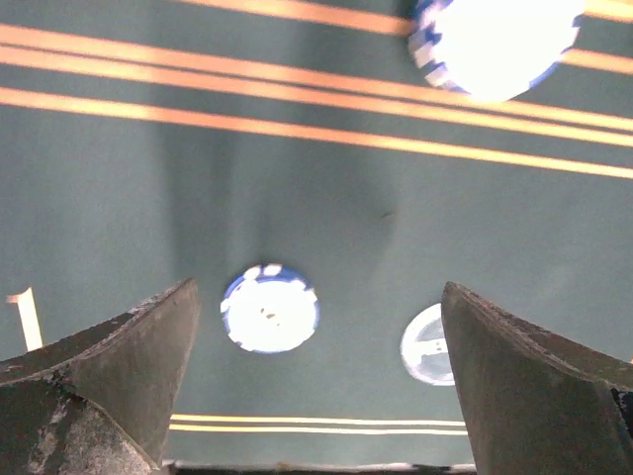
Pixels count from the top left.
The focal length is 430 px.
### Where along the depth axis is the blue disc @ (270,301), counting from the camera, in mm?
176 millimeters

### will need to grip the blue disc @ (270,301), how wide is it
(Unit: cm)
4.0 centimeters

